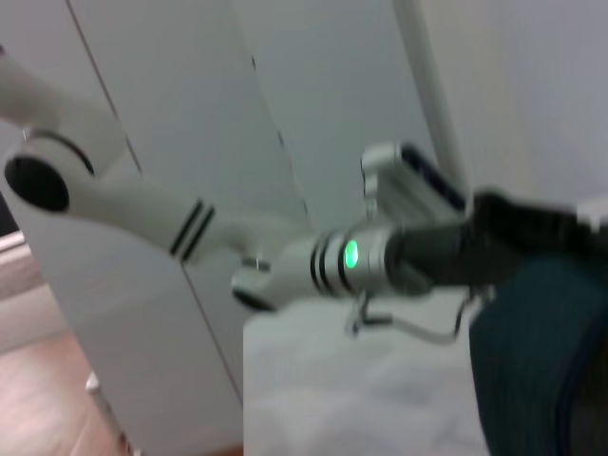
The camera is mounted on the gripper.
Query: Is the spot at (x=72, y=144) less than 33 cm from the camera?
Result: no
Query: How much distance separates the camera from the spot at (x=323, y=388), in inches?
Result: 21.1 in
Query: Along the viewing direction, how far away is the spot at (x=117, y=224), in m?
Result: 0.485 m
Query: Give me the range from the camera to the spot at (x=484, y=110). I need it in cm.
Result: 112.1 cm
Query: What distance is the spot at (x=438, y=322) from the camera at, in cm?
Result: 57.6 cm
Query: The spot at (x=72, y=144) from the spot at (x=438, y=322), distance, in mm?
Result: 377 mm
